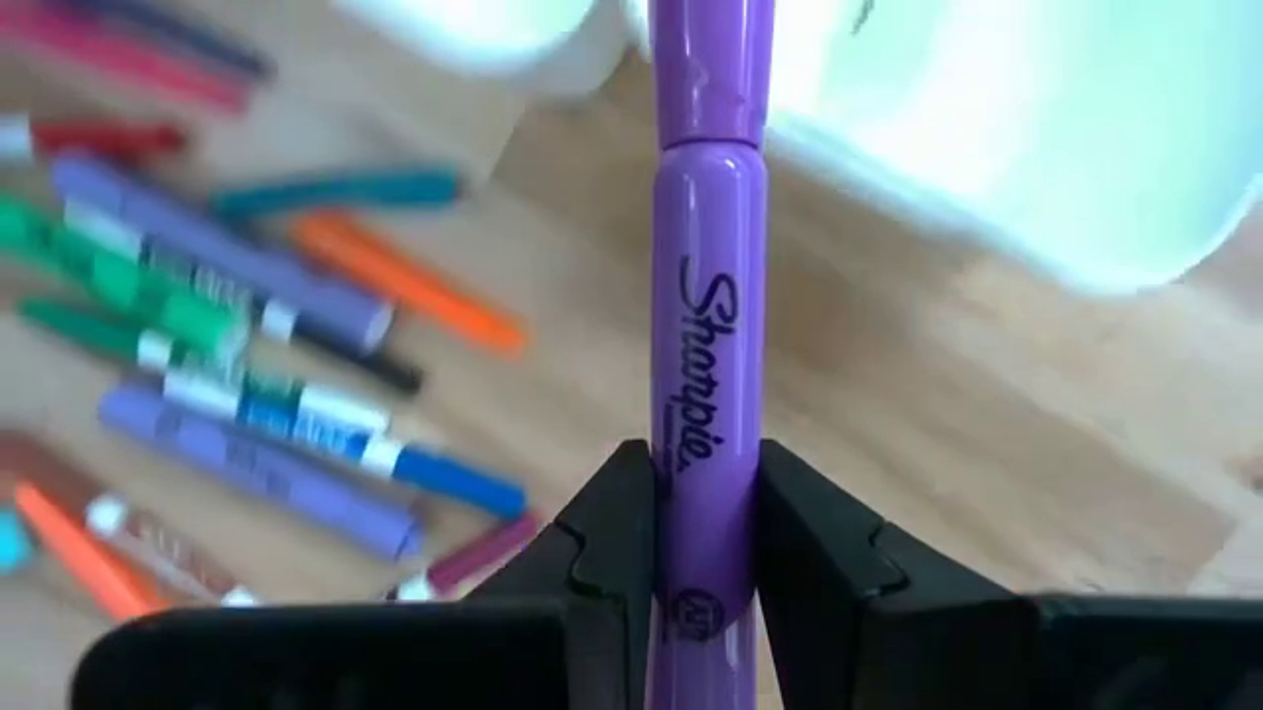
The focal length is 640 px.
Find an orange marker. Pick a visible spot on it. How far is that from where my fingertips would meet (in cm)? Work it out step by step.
Where the fingertips would meet: at (705, 465), depth ≈ 10.9 cm
Orange marker: at (340, 243), depth ≈ 21.9 cm
Ahead = object depth − fingertip depth = 21.9 − 10.9 = 11.0 cm
Right of the fingertips ≈ -11.4 cm
Down from the fingertips ≈ -5.7 cm
Straight-line distance = √(ahead² + right² + down²) = √(11.0² + (-11.4)² + (-5.7)²) = 16.8 cm
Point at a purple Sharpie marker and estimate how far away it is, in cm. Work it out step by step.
Position in the image: (336, 304)
Edge pixels: (56, 160), (384, 333)
Apparent size = √((384 − 56)² + (333 − 160)²) = 371 px
Real size ≈ 12.1 cm
Distance from the camera = focal length × real size ÷ apparent size = 640 × 12.1 ÷ 371 = 20.9 cm
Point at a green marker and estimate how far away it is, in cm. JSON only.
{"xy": [133, 288], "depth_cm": 21.9}
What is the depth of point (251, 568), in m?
0.247
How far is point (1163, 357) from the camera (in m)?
0.216
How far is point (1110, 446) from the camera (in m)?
0.222
